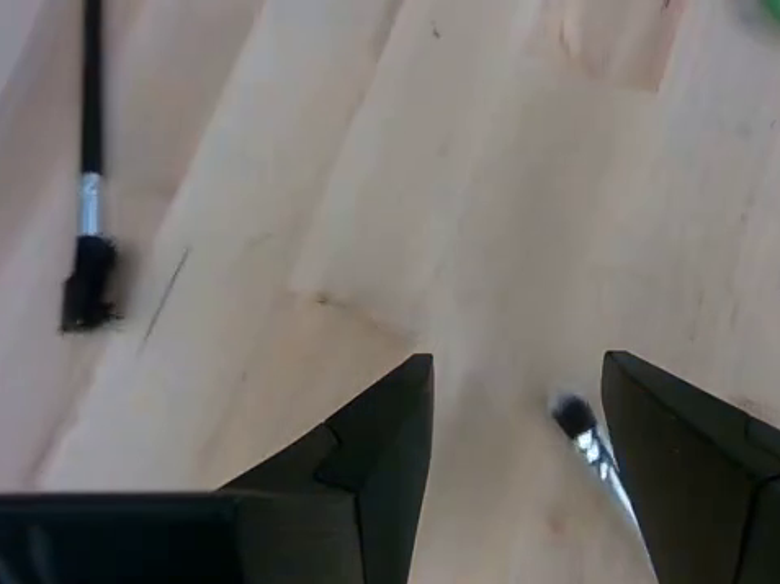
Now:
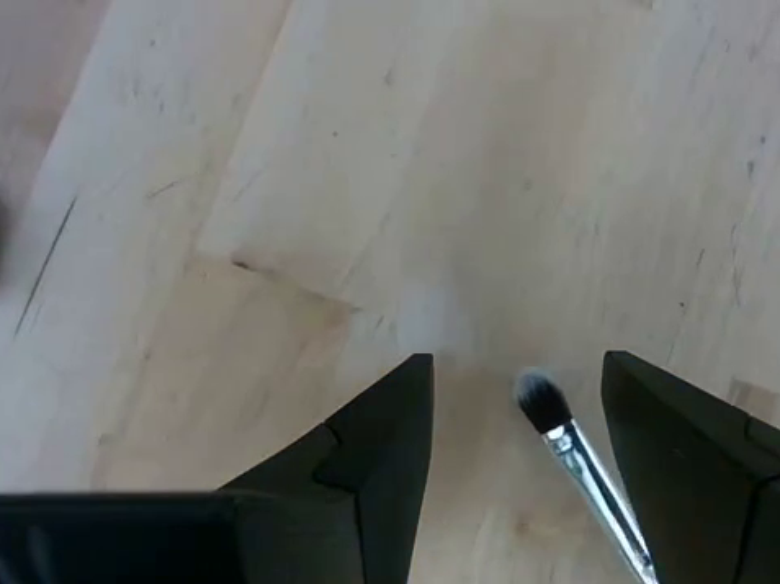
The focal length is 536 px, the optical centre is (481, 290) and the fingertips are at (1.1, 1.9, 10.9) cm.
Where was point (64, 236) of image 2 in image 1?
[179, 278]
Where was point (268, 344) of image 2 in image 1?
[341, 364]
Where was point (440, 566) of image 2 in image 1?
[483, 561]
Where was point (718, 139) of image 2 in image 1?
[716, 198]
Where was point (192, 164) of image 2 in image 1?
[283, 220]
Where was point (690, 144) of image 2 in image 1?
[693, 202]
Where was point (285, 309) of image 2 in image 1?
[354, 335]
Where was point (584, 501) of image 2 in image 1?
[611, 503]
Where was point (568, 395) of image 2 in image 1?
[593, 408]
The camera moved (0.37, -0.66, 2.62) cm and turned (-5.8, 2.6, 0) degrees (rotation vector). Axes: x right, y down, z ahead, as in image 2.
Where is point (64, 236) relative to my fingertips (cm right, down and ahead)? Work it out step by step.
In image 1: (179, 278)
Lens distortion: small
Corrected for the turn = (179, 278) rotated by (5.8, -2.6, 0) degrees = (144, 222)
Parallax in x = 144 - 64 = 80 px
Pixels from centre = 144 - 481 = -337 px
Depth = (focal length * move right - pixels from centre * move ahead) / parallax = (536 * 0.37 - (-337) * 2.62) / 80 = (198.32 - (-882.94)) / 80 = 1081.26 / 80 = 13.5 cm
Right of the camera = (x - centre x) * depth / focal length = (64 - 481) * 13.5 / 536 = -10.5 cm
Down from the camera = (y - centre y) * depth / focal length = (236 - 290) * 13.5 / 536 = -1.4 cm
From the fingertips = (right, down, depth) - fingertips = (-10.5, -1.4, 13.5) - (1.1, 1.9, 10.9) = (-11.6, -3.3, 2.6) cm
If I closed now, would that point be between the fingertips? no
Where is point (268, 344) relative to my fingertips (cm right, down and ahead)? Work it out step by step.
In image 1: (341, 364)
Lens distortion: small
Corrected for the turn = (341, 364) rotated by (5.8, -2.6, 0) degrees = (316, 310)
Parallax in x = 316 - 268 = 48 px
Pixels from centre = 316 - 481 = -165 px
Depth = (focal length * move right - pixels from centre * move ahead) / parallax = (536 * 0.37 - (-165) * 2.62) / 48 = (198.32 - (-432.3)) / 48 = 630.62 / 48 = 13.1 cm
Right of the camera = (x - centre x) * depth / focal length = (268 - 481) * 13.1 / 536 = -5.2 cm
Down from the camera = (y - centre y) * depth / focal length = (344 - 290) * 13.1 / 536 = 1.3 cm
From the fingertips = (right, down, depth) - fingertips = (-5.2, 1.3, 13.1) - (1.1, 1.9, 10.9) = (-6.3, -0.6, 2.2) cm
If I closed now, would that point be between the fingertips? no
